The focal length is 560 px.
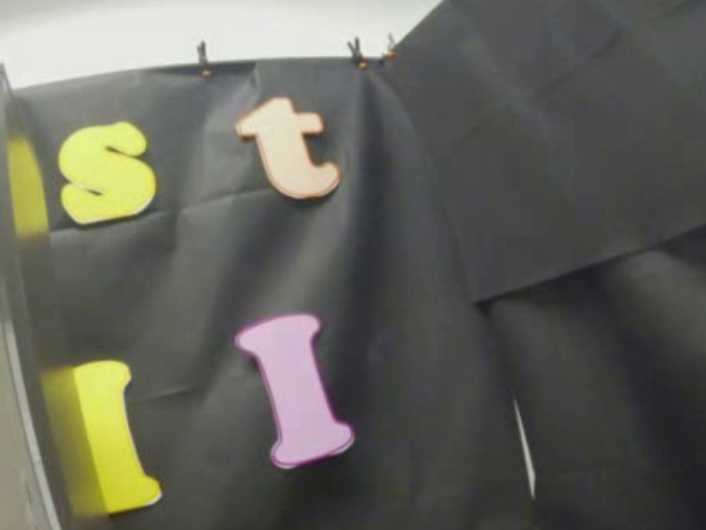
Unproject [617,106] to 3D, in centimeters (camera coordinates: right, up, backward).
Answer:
(45.2, 31.1, -80.5)

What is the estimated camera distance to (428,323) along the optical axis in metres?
1.07

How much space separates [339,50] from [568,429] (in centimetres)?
117.6

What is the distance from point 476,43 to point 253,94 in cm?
52.4

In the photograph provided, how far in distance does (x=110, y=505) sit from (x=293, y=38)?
134.3 centimetres

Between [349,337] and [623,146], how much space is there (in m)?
0.63

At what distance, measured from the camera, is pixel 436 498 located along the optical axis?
3.102 feet

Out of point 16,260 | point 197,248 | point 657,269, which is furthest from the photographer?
point 197,248

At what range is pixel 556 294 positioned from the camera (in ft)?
3.15

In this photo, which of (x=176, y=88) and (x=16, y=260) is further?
(x=176, y=88)

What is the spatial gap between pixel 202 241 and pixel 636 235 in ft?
2.55

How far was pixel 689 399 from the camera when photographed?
2.398 ft

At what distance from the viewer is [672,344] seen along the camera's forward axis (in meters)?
0.76

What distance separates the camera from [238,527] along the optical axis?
2.675ft

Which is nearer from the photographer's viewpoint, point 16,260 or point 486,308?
point 16,260

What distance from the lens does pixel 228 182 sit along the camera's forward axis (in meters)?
1.08

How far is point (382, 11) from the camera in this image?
1520mm

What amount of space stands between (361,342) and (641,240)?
554mm

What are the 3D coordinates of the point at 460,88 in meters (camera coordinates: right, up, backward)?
(0.248, 0.437, -1.122)

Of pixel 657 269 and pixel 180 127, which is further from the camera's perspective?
pixel 180 127

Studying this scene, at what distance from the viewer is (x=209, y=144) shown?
112.0 cm

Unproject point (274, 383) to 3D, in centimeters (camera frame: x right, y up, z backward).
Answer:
(-13.4, -23.4, -91.7)

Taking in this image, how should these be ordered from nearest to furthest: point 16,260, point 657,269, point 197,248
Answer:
point 16,260 < point 657,269 < point 197,248
